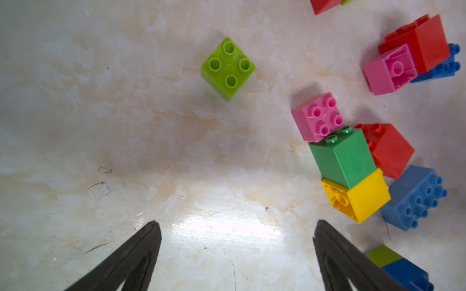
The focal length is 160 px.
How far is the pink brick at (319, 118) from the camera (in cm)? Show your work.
Real size ≈ 3.3 cm
Endpoints: (310, 99), (327, 135)
Apparent size = sqrt((327 - 310)^2 + (135 - 99)^2) = 40 px
Distance = focal length * real size / apparent size = 160 * 3.3 / 40 = 13.2 cm
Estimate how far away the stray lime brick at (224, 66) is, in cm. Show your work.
Real size ≈ 3.1 cm
Endpoints: (211, 55), (243, 83)
Apparent size = sqrt((243 - 211)^2 + (83 - 55)^2) = 43 px
Distance = focal length * real size / apparent size = 160 * 3.1 / 43 = 11.5 cm
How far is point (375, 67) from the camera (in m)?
0.157
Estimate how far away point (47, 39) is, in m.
0.116
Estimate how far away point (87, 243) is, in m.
0.129
